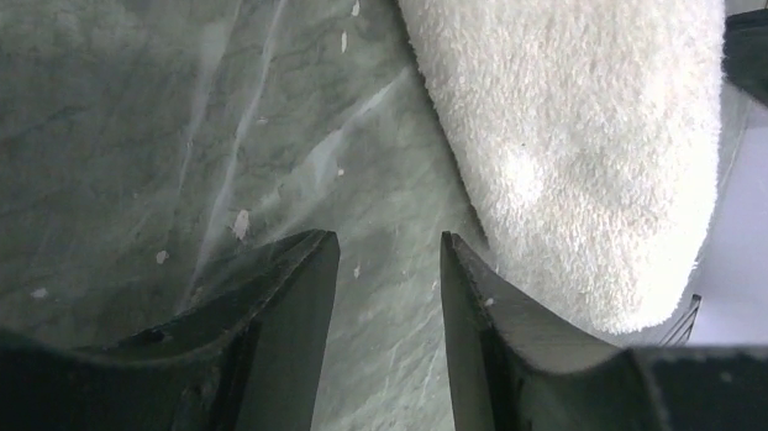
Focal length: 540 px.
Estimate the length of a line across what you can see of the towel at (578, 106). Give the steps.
Actual span ≈ 7.5 cm
Endpoints: (435, 106), (719, 106)
Span in the image = 719 - 435 = 284 px
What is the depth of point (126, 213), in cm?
10.7
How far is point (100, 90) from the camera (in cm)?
9.7
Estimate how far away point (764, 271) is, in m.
0.732
